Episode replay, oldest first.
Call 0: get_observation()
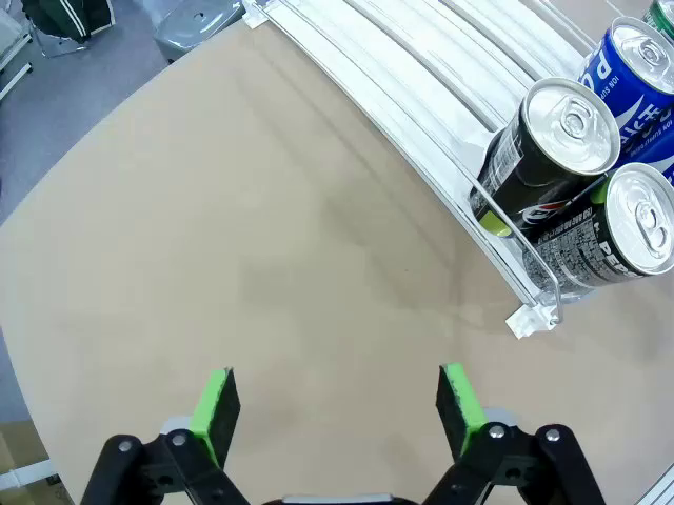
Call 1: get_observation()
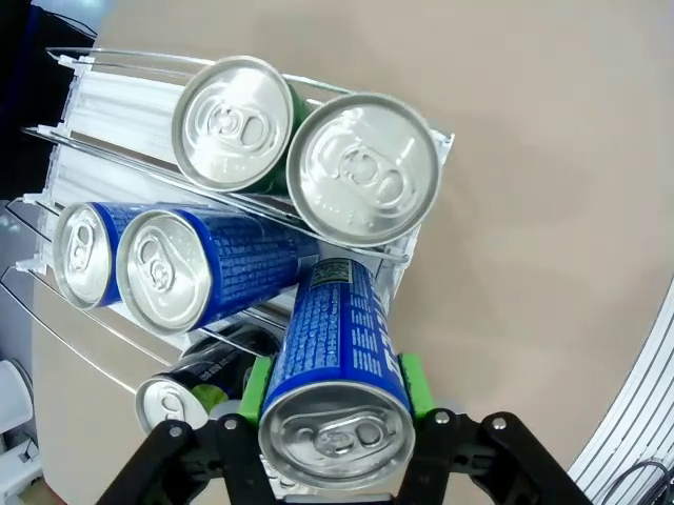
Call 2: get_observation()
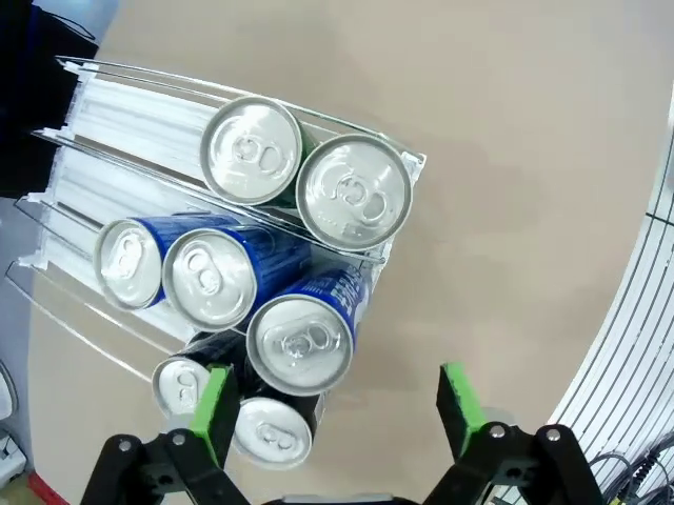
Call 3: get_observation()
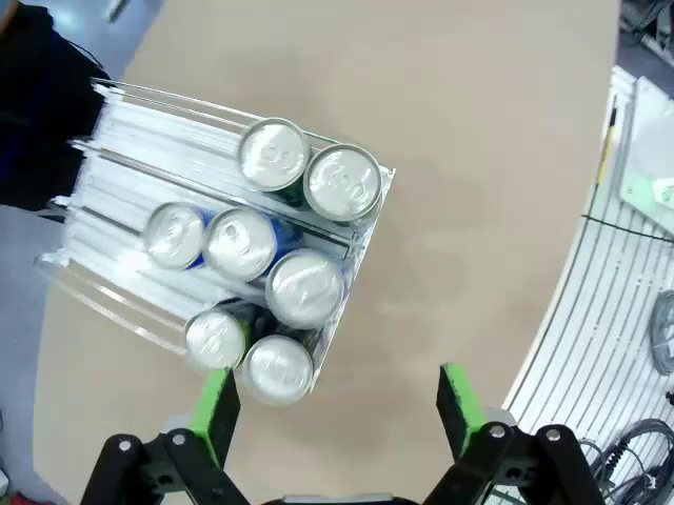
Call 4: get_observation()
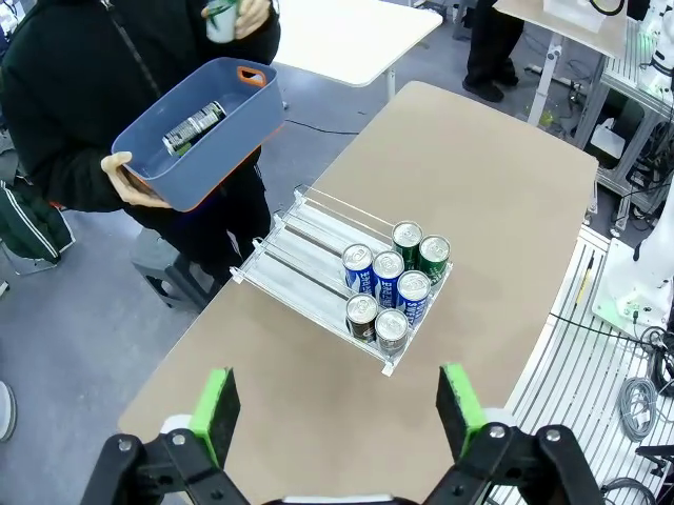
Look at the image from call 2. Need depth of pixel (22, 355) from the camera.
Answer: Somewhere near 57.3in.
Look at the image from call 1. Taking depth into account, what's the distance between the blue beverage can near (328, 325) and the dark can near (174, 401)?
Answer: Approximately 4.0in.
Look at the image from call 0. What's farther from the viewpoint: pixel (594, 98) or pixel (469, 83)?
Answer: Pixel (469, 83) is more distant.
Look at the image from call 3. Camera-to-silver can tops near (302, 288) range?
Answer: It's about 9.9in away.
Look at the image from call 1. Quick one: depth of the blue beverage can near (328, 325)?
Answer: Estimated at 5.2in.
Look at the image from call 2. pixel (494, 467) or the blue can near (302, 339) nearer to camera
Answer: Pretty sure it's pixel (494, 467).
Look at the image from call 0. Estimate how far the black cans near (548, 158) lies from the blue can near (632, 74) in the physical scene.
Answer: About 2.8in, straight-line.
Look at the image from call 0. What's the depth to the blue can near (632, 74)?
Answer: Around 5.0in.
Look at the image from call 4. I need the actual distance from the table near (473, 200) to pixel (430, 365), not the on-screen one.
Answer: 15.2in or so.
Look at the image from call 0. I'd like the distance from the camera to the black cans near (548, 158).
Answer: 5.5in.
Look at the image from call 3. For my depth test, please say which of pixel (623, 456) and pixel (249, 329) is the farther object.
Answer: Pixel (623, 456), I'd say.
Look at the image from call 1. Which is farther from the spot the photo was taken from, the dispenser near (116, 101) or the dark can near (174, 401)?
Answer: The dispenser sits farther back.
